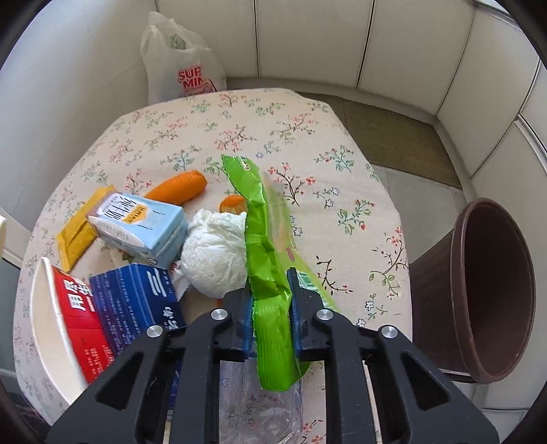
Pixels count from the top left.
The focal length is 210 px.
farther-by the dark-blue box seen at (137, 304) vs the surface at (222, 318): 4 centimeters
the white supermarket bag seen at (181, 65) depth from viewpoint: 51 centimeters
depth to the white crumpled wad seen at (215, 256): 14 centimeters
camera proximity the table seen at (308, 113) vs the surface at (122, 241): The surface at (122, 241)
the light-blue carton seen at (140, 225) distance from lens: 16 centimeters
